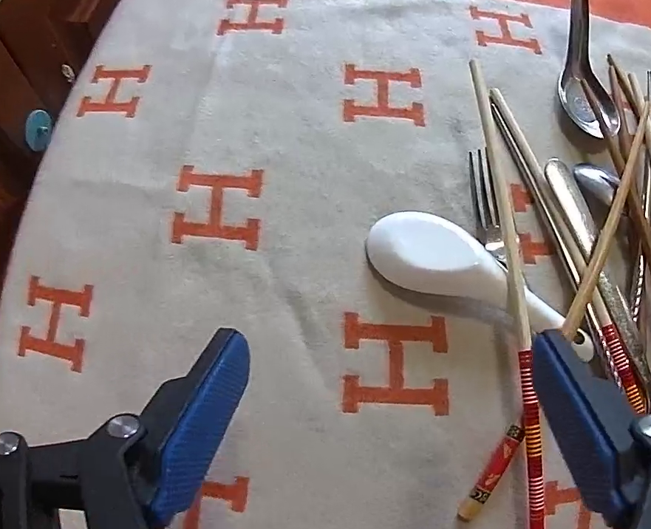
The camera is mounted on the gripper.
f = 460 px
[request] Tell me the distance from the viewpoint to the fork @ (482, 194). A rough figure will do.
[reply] 21 cm
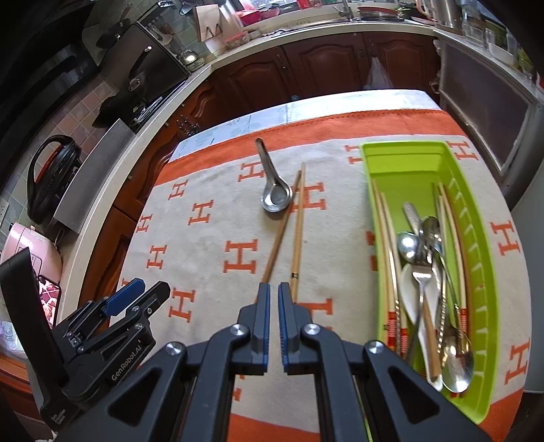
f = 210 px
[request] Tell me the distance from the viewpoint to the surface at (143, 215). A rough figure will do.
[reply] 41 cm
